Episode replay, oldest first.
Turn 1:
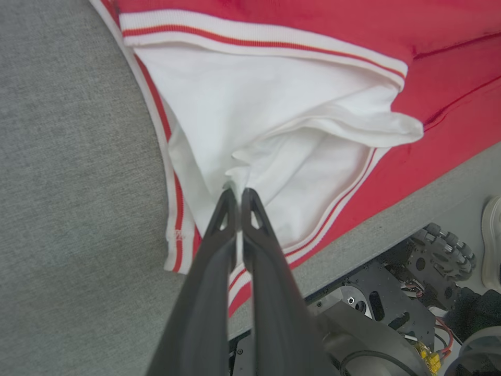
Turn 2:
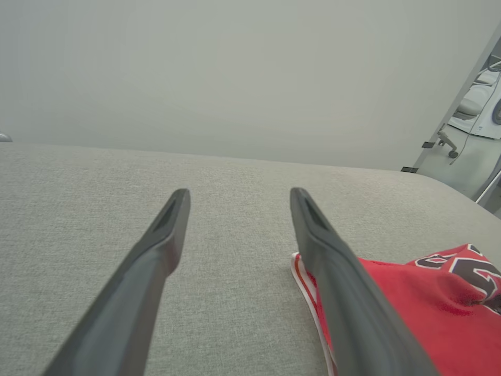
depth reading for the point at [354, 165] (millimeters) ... 824
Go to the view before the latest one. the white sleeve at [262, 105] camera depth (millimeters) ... 136
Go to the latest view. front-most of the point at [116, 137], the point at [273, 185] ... point at [273, 185]
